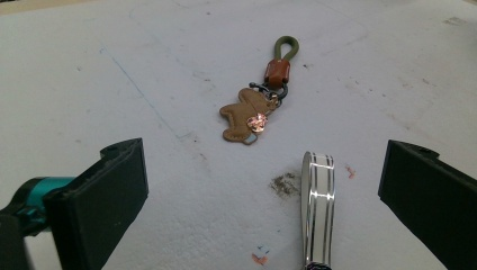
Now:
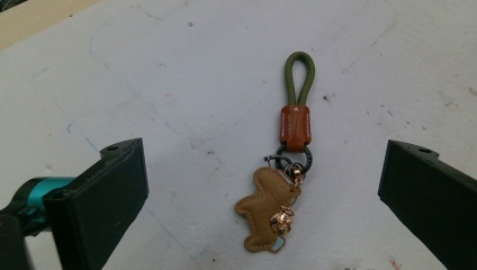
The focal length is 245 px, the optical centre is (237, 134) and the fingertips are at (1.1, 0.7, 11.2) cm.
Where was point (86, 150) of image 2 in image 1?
[110, 64]
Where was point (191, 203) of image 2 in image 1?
[185, 105]
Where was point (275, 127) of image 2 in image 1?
[262, 74]
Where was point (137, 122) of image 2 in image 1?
[155, 55]
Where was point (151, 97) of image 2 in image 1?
[169, 44]
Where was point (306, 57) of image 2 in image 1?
[293, 40]
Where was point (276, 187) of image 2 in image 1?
[255, 100]
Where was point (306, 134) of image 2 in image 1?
[285, 75]
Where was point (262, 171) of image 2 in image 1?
[246, 90]
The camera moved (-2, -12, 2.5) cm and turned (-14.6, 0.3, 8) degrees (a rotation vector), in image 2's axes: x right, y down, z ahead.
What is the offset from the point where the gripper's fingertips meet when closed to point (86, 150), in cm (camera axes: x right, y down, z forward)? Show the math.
In image 1: (110, 64)
Lens distortion: small
Corrected for the turn = (110, 64) rotated by (14.6, -0.3, -8) degrees = (81, 11)
Disparity in y = 11 − 150 = -139 px
Pixels from centre = 11 − 134 = -123 px
Depth = (focal length × move down − pixels from centre × move ahead) / disparity = (245 × (-12) − (-123) × 2.5) / (-139) = (-2940 − (-307.5)) / (-139) = -2632.5 / (-139) = 18.9 cm
Right of the camera ≈ -11.8 cm
Down from the camera ≈ 1.2 cm
From the fingertips = (right, down, depth) − fingertips = (-11.8, 1.2, 18.9) − (1.1, 0.7, 11.2) = (-12.9, 0.5, 7.7) cm
Between the fingers? no
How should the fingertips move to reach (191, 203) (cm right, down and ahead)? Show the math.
In image 1: (185, 105)
Lens distortion: small
Corrected for the turn = (185, 105) rotated by (14.6, -0.3, -8) degrees = (172, 47)
Disparity in y = 47 − 203 = -156 px
Pixels from centre = 47 − 134 = -87 px
Depth = (focal length × move down − pixels from centre × move ahead) / disparity = (245 × (-12) − (-87) × 2.5) / (-156) = (-2940 − (-217.5)) / (-156) = -2722.5 / (-156) = 17.5 cm
Right of the camera = (x − centre x) × depth / focal length = (191 − 237) × 17.5 / 245 = -3.3 cm
Down from the camera = (y − centre y) × depth / focal length = (203 − 134) × 17.5 / 245 = 4.9 cm
From the fingertips = (right, down, depth) − fingertips = (-3.3, 4.9, 17.5) − (1.1, 0.7, 11.2) = (-4.4, 4.2, 6.3) cm
Between the fingers? no
